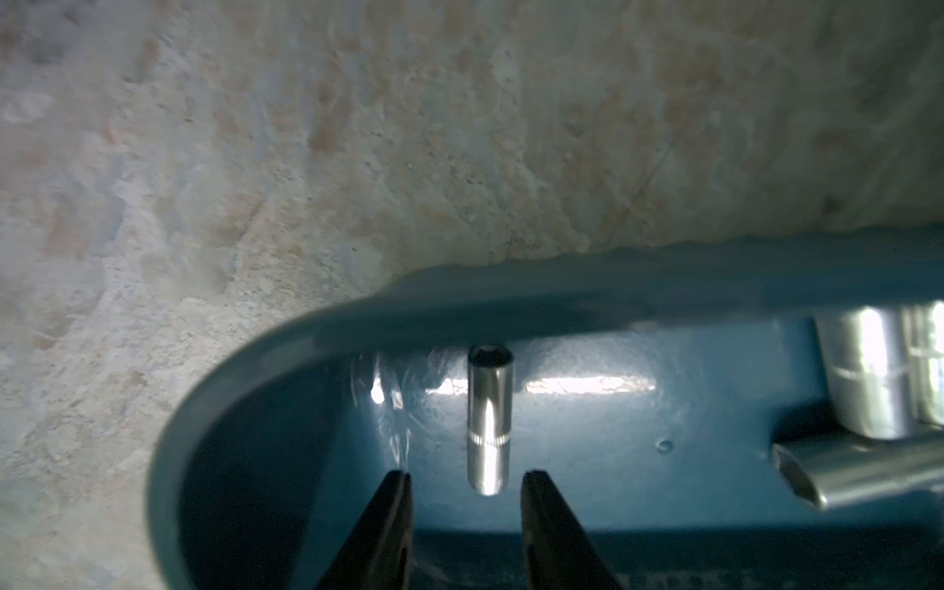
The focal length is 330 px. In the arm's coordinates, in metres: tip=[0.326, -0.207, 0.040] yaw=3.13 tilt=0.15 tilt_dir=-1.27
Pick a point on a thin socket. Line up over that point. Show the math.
Thin socket: pixel (489, 359)
Going straight down, the gripper lands at: (469, 436)
Gap right in the image ≈ 0.007 m
Gap up in the image ≈ 0.026 m
Image right, in the arm's axes = (cos(yaw), sin(yaw)) = (cos(3.13), sin(3.13)) = (-1.000, 0.012)
Image up, in the arm's axes = (-sin(yaw), cos(yaw)) = (-0.012, -1.000)
Move = gap right × image right + gap up × image up = 0.007 × (-1.000, 0.012) + 0.026 × (-0.012, -1.000) = (-0.007, -0.026) m
Goal = tip + move = (0.326, -0.207) + (-0.007, -0.026) = (0.319, -0.233) m
Length of the move = √((-0.007)² + (-0.026)²) = 0.027 m
Lined up before the move (within 0.02 m)? 0.027 ≥ 0.02, so no
